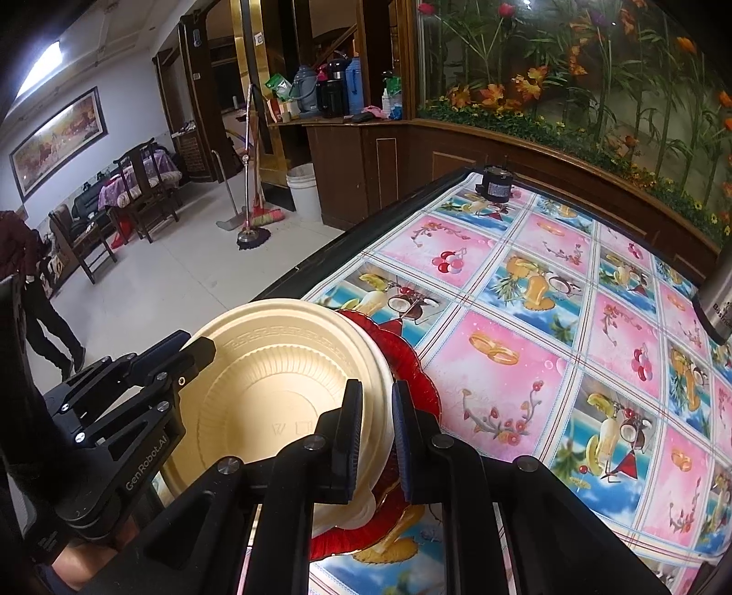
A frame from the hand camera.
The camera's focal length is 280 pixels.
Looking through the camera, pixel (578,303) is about 12 in away.
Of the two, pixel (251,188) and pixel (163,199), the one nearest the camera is pixel (251,188).
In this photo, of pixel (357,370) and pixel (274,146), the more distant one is pixel (274,146).
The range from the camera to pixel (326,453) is 3 in.
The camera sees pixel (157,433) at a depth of 3 in.
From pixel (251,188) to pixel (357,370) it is 87 in.
